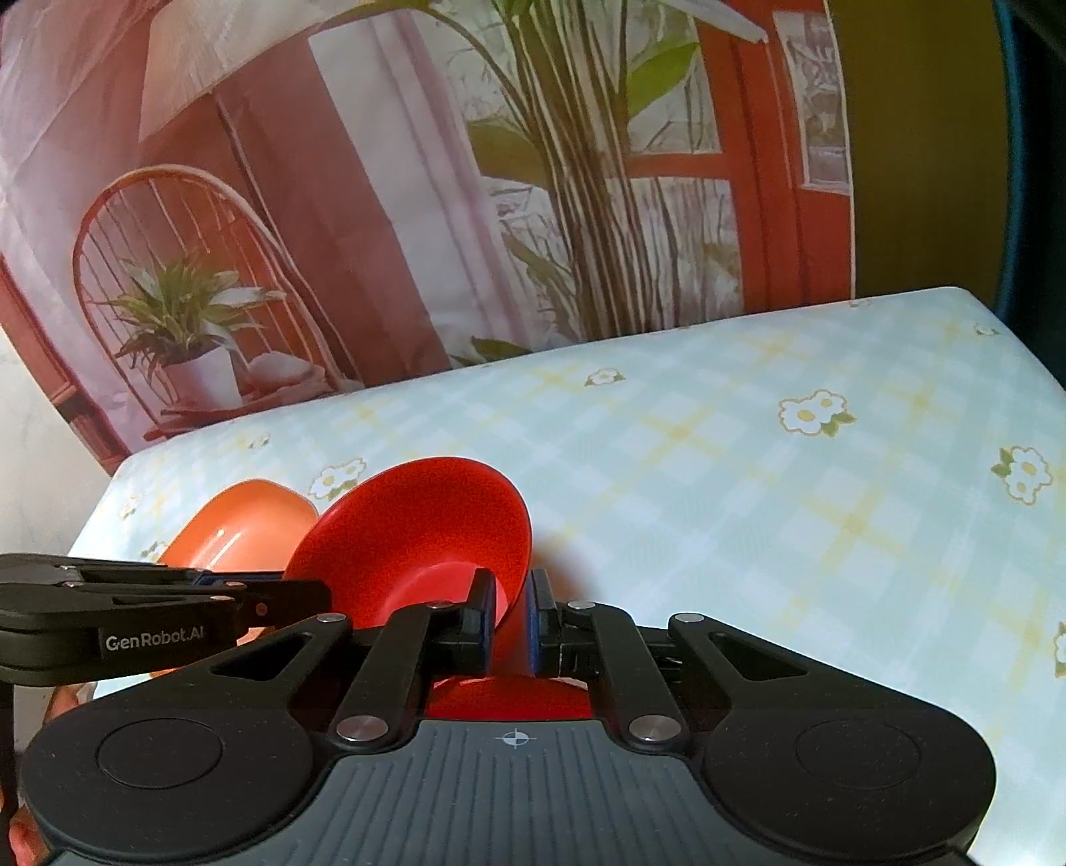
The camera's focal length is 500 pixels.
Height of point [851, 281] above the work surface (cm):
0.0
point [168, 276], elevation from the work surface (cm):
17.5
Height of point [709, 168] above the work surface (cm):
10.8
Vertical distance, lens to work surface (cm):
19.2
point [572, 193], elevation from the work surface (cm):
10.3
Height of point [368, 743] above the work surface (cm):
13.9
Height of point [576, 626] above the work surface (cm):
10.1
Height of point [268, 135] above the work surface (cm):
24.9
